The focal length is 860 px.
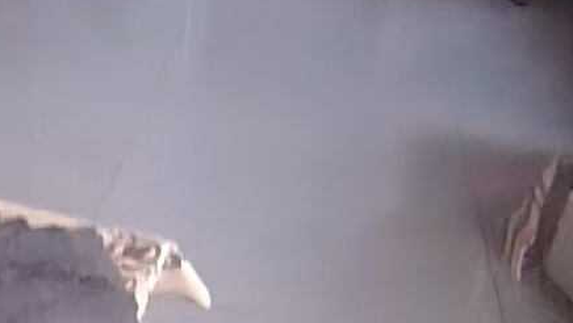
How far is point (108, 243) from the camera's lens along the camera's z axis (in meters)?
0.811

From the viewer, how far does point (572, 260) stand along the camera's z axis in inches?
69.12

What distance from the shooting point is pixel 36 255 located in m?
0.722

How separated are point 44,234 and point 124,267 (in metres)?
0.078

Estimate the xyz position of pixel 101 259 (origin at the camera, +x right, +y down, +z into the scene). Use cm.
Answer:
(-16.7, 8.9, 77.0)

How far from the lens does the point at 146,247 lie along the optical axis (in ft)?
2.642

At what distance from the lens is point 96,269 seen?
0.746 metres

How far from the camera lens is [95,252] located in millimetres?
774

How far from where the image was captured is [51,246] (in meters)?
0.748

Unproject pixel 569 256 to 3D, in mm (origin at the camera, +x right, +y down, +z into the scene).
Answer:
(570, 193, 1769)

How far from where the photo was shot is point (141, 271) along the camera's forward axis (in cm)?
78.0

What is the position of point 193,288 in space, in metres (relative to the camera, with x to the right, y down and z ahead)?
(-0.093, 0.128, 0.860)

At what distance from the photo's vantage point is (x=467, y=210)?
6.014 feet
